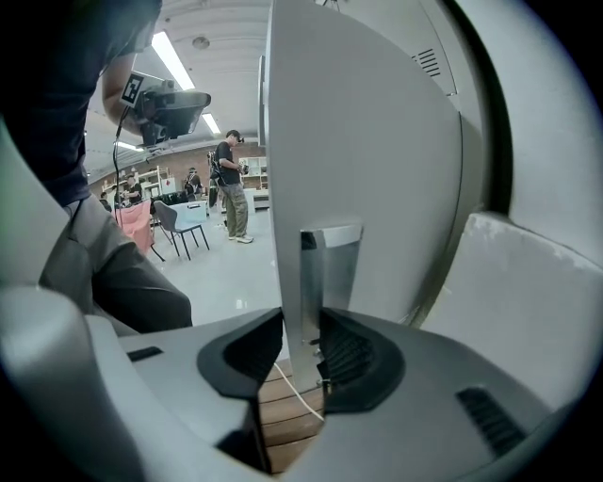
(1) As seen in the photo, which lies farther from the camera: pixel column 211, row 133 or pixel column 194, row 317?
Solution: pixel column 211, row 133
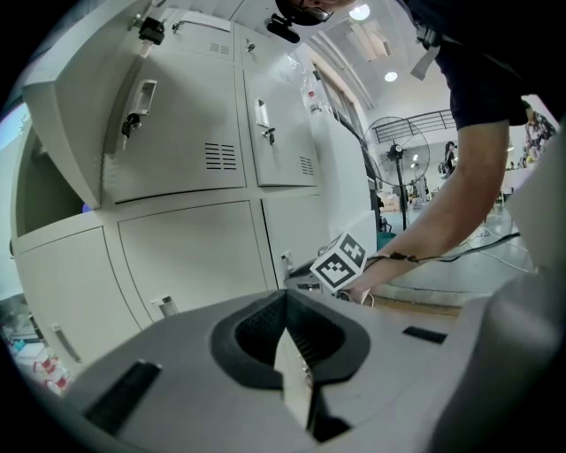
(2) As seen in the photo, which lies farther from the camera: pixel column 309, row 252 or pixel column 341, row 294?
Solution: pixel column 309, row 252
